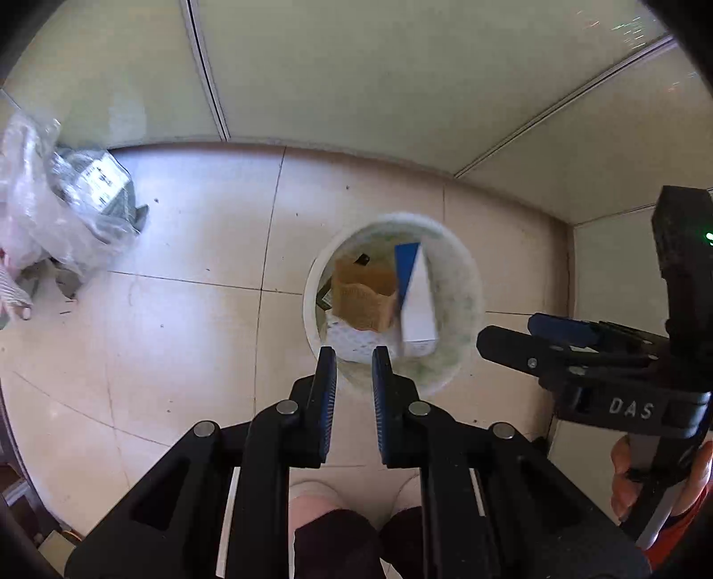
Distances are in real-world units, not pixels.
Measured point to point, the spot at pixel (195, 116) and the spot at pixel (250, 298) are 26.9 cm apart.
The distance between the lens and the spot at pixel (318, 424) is 7.5 cm.
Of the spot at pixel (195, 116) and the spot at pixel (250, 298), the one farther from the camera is the spot at pixel (250, 298).
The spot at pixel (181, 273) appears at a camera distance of 34.6 cm.
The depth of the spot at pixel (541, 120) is 22.1 cm.
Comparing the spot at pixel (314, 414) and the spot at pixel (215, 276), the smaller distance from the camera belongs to the spot at pixel (314, 414).
